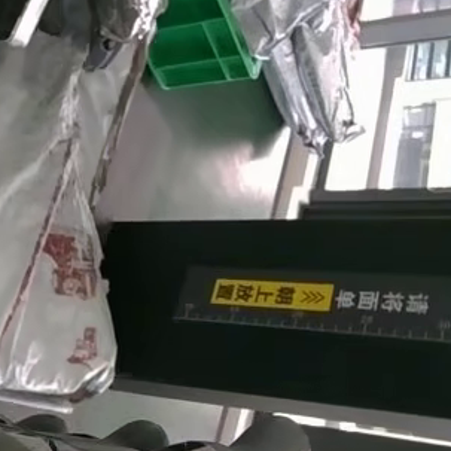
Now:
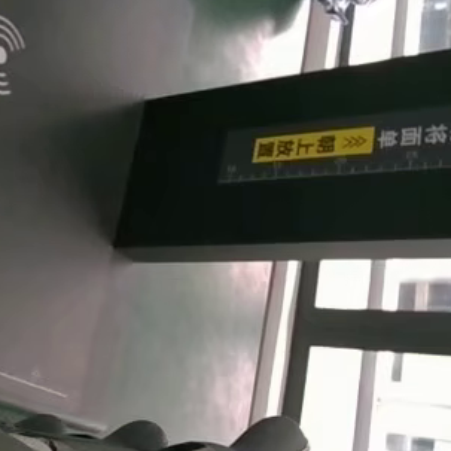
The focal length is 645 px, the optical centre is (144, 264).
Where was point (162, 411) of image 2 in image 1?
out of view
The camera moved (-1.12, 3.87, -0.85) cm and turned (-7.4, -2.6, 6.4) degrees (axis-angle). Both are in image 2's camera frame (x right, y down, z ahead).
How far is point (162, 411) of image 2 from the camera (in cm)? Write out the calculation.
Match in image 1: out of view, so can't triangulate
Estimated depth: about 65.0 cm
